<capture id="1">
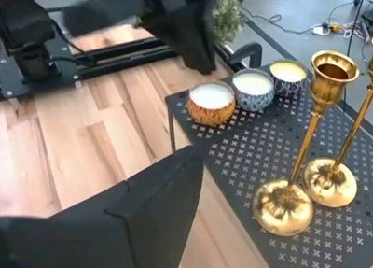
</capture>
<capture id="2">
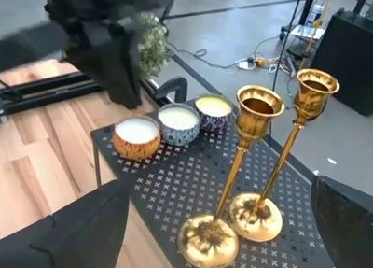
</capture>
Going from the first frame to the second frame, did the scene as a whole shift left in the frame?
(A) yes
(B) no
A
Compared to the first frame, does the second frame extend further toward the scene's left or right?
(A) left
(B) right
B
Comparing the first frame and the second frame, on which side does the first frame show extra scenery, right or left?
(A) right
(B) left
B
